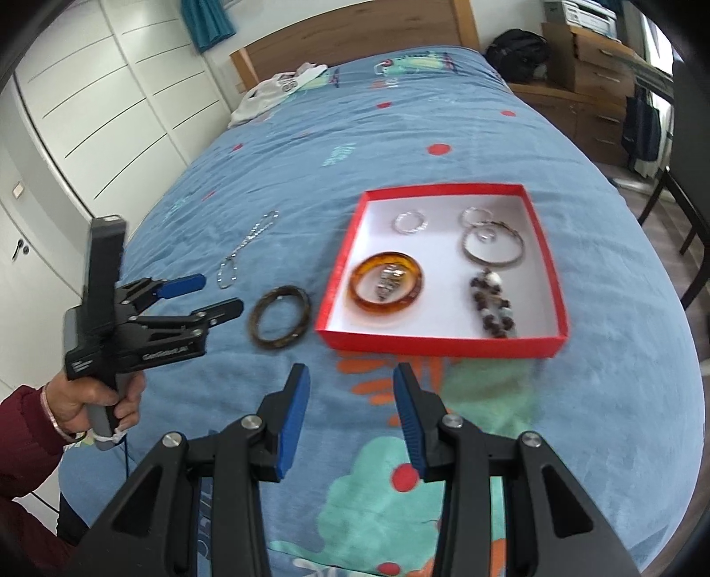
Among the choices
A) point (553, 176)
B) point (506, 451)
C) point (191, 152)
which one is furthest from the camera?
point (191, 152)

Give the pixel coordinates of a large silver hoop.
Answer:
[492, 246]

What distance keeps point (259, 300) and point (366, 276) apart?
0.418ft

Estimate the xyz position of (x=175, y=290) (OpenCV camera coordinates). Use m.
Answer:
(-0.184, -0.008, 0.242)

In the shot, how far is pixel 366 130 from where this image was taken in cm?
53.9

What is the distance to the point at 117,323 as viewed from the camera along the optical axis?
147mm

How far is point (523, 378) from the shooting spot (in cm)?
17.4

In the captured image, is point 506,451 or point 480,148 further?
point 480,148

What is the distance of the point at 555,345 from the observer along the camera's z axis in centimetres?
15.6

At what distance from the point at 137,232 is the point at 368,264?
90.5 centimetres

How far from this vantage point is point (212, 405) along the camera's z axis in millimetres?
251

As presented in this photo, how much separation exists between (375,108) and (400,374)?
777 millimetres

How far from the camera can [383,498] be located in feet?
0.522

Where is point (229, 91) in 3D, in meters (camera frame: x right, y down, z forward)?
(-0.922, -1.572, 1.454)

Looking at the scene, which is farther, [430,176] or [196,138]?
[196,138]

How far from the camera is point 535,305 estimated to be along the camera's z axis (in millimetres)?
204

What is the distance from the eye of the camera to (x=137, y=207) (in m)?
1.029
